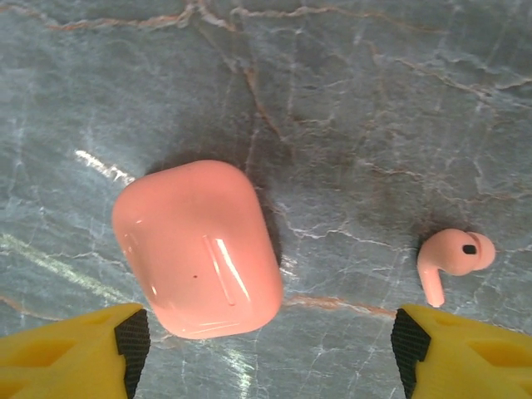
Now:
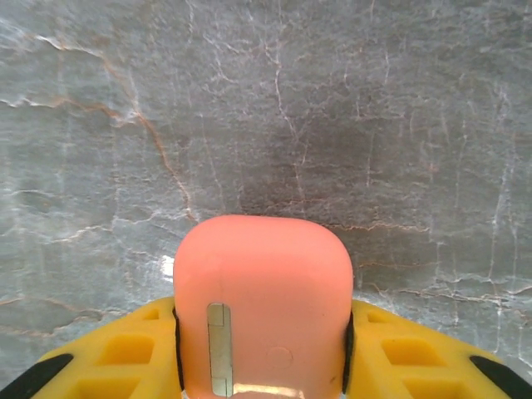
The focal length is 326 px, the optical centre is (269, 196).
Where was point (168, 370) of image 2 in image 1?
on the gripper
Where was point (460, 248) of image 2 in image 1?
[473, 21]
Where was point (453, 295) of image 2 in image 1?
[445, 78]
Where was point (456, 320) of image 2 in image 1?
[437, 109]
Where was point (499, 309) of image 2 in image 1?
[480, 104]
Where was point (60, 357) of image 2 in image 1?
on the gripper
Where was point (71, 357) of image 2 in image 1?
on the gripper
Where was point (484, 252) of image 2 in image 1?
[494, 31]
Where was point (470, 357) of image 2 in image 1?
on the gripper
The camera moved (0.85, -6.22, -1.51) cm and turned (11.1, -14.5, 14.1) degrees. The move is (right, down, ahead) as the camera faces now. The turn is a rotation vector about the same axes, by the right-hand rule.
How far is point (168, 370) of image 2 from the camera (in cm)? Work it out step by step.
In image 1: it moves with the camera, so can't triangulate
Depth by eye ≈ 6.0 cm
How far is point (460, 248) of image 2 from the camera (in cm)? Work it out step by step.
In image 1: (473, 21)
Lens distortion: small
Corrected for the turn = (473, 21) rotated by (-11.1, 14.5, -14.1) degrees = (529, 14)
Shift in y = 14 - 248 = -234 px
Pixels from centre = 14 - 196 = -182 px
Depth = (focal length * move down - pixels from centre * move ahead) / shift = (326 * (-6.22) - (-182) * (-1.51)) / (-234) = (-2027.72 - 274.82) / (-234) = -2302.54 / (-234) = 9.8 cm
